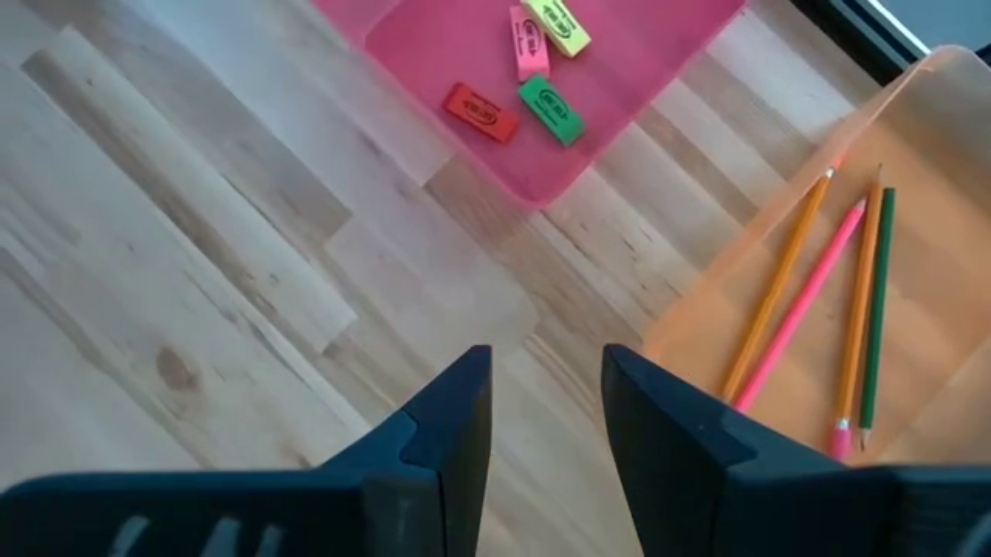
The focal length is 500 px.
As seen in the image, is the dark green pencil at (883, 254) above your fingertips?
yes
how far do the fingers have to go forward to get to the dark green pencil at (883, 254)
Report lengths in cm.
22.3 cm
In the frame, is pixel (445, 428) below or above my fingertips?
below
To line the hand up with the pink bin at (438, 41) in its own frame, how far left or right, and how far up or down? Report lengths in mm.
left: 56 mm and up: 89 mm
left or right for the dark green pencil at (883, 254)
right
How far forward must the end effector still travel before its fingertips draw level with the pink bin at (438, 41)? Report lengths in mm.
280 mm
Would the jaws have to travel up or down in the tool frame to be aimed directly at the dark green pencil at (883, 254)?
down
